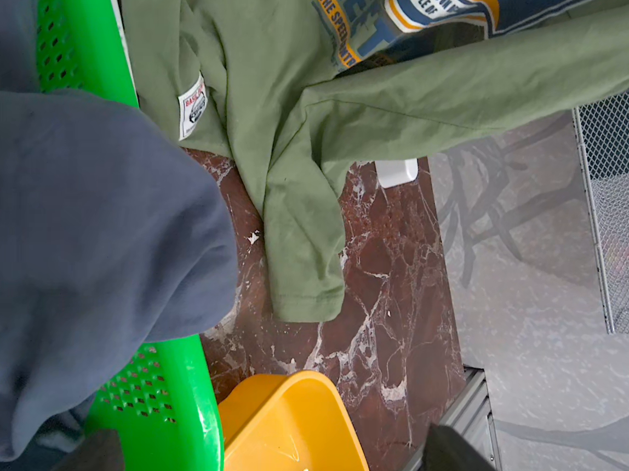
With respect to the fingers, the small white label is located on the left.
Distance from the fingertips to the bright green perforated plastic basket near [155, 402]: 11.8 cm.
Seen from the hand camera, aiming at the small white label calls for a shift up.
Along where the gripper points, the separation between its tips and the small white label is 22.7 cm.
